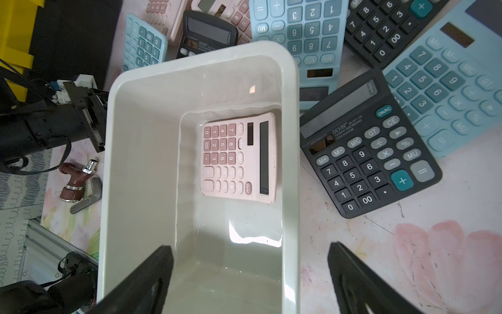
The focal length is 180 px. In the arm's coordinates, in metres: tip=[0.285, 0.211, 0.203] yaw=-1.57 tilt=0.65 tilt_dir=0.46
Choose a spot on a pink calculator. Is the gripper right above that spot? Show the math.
Pink calculator: pixel (236, 158)
Spot straight below the gripper: (288, 202)
Error right in the picture ≈ -0.077 m
Error up in the picture ≈ 0.063 m
Picture right, in the arm's axes = (cos(yaw), sin(yaw)) = (cos(-1.57), sin(-1.57)) = (0.001, -1.000)
Picture up, in the arm's axes = (-sin(yaw), cos(yaw)) = (1.000, 0.001)
Move = error right × picture right + error up × picture up = -0.077 × (0.001, -1.000) + 0.063 × (1.000, 0.001) = (0.063, 0.077) m
New position = tip + move = (0.285, 0.211) + (0.063, 0.077) = (0.348, 0.288) m
Length of the move = √(0.063² + 0.077²) = 0.099 m
Lined up (within 0.02 m)? 0.099 ≥ 0.02, so no
